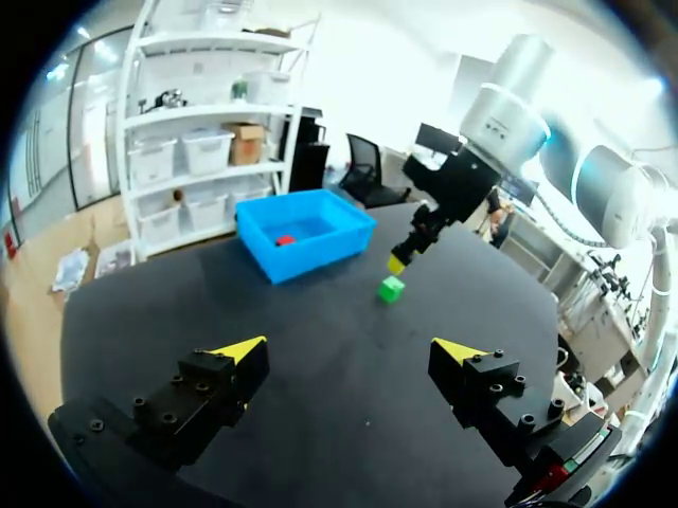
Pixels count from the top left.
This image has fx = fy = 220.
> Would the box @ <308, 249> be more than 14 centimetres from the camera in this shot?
yes
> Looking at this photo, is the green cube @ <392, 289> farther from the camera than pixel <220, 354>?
yes
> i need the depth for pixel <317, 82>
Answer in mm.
Looks like 1581 millimetres.
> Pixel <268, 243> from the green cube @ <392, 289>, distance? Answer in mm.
It's about 205 millimetres.
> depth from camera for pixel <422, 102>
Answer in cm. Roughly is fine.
It's 256 centimetres away.
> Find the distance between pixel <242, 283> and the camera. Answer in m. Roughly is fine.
It's roughly 0.32 metres from the lens.
